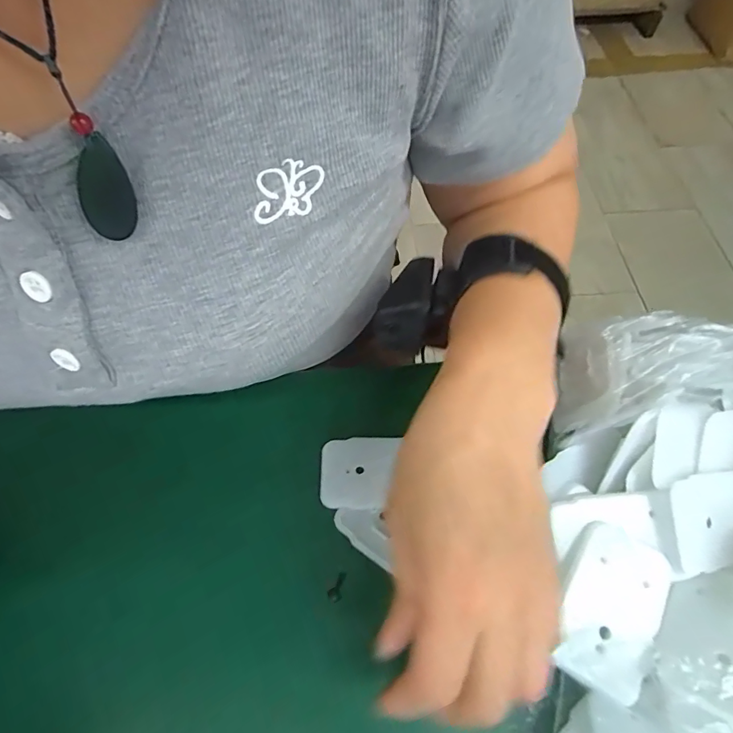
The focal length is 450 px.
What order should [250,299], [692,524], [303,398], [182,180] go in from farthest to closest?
[303,398], [692,524], [250,299], [182,180]

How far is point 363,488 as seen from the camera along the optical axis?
264 mm

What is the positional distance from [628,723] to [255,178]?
0.862 ft

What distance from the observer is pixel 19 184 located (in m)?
0.142

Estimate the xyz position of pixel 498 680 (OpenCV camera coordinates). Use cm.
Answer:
(4.8, 11.4, 16.4)

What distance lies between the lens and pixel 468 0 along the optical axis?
0.146 m

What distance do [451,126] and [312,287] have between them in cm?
8.8

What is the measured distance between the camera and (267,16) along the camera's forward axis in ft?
0.428

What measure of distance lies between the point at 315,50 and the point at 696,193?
162.6 cm

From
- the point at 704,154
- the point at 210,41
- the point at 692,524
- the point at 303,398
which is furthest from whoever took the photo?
the point at 704,154

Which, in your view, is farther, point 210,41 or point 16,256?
point 16,256

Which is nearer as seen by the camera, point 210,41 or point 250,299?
point 210,41

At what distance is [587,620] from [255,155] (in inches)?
9.33

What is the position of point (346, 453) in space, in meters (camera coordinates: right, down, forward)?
(-0.012, 0.053, 0.275)

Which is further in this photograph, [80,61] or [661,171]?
[661,171]

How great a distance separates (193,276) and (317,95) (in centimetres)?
7.8

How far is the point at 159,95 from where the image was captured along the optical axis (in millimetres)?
133

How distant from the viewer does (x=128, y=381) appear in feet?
0.634

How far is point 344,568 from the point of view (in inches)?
9.86

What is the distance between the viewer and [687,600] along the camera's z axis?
20.8 cm

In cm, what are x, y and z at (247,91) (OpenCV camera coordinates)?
(-3.7, -8.6, 14.1)

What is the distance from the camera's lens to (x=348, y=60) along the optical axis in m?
0.149

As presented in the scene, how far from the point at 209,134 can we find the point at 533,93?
14.6cm
